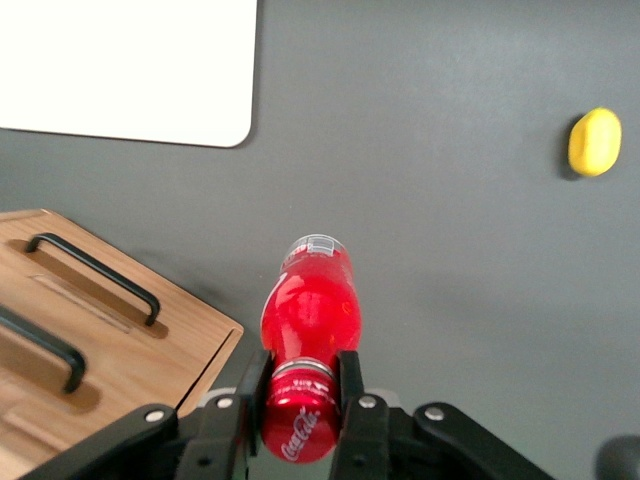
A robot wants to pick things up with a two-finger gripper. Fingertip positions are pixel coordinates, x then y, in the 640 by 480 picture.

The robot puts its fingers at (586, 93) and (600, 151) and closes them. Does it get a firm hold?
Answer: No

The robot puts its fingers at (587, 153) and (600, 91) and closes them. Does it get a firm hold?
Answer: No

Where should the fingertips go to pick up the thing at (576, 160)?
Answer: [[564, 117], [622, 128]]

